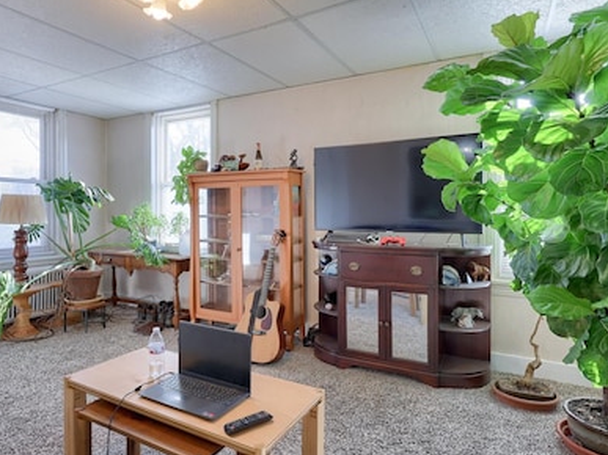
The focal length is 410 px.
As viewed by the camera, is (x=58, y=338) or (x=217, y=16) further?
(x=58, y=338)

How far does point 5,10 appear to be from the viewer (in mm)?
1960

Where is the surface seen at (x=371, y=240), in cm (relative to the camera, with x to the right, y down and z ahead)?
(47, 10, 321)

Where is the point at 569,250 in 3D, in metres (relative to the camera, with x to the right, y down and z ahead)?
(0.93, 0.08, 1.66)

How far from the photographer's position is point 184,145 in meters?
4.31

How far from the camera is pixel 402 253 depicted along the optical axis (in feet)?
9.56

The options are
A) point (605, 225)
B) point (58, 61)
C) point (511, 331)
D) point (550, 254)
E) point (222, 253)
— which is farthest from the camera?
point (222, 253)

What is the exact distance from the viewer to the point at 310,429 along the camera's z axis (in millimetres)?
1612

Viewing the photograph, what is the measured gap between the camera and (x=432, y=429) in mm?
2346

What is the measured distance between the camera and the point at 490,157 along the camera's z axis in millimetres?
1767

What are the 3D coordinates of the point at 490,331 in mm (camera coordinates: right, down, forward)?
(1274, 735, 3180)

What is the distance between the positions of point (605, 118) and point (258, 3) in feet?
5.34

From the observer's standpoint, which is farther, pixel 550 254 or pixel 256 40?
pixel 256 40

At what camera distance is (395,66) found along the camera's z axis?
129 inches

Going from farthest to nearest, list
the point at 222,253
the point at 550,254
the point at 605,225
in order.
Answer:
the point at 222,253
the point at 550,254
the point at 605,225

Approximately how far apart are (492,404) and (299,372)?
3.86ft

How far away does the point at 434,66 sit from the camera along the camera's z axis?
10.6 ft

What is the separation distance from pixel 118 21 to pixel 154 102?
1.81 metres

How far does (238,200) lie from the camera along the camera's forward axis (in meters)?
3.54

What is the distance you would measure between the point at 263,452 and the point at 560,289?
1.18 metres

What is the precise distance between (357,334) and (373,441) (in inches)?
37.6

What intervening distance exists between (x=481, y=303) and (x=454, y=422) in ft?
3.15

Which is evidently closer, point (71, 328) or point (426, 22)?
point (426, 22)
